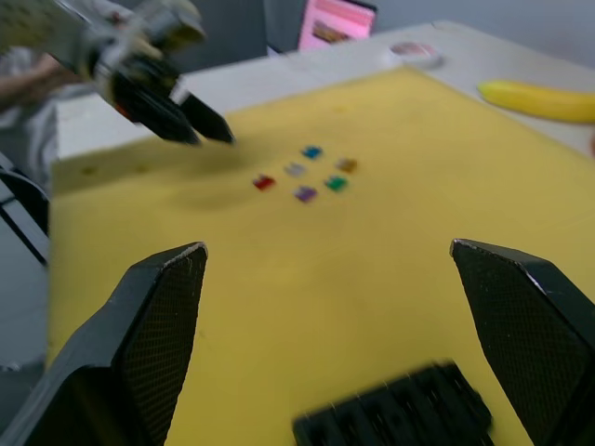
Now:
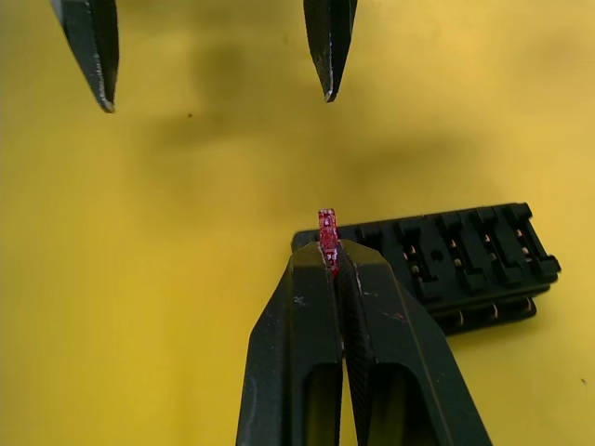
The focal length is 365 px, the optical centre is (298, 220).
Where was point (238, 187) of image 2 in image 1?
[242, 387]
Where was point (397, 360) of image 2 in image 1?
on the gripper
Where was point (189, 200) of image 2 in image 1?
[207, 407]
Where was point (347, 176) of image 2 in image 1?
[320, 358]
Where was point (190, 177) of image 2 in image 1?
[205, 388]
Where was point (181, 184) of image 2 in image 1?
[200, 395]
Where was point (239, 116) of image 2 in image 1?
[234, 327]
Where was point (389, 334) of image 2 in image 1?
on the gripper
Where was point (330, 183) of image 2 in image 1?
[309, 367]
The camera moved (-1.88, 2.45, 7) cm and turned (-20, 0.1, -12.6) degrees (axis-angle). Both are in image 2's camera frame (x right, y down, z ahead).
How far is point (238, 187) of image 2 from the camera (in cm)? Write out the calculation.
In image 1: (242, 387)
Lens distortion: small
With the camera's turn undone = (242, 387) rotated by (20, -0.1, 12.6) degrees = (227, 236)
Parallax in y = 236 - 187 = 49 px
Pixels from centre = 236 - 220 = 16 px
Depth = (focal length · move down - pixels from centre · move ahead) / parallax = (365 · 2.45 - 16 · 7) / 49 = (894.25 - 112) / 49 = 782.25 / 49 = 16.0 cm
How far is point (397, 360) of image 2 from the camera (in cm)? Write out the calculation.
In image 1: it moves with the camera, so can't triangulate
Estimated depth ≈ 5.8 cm
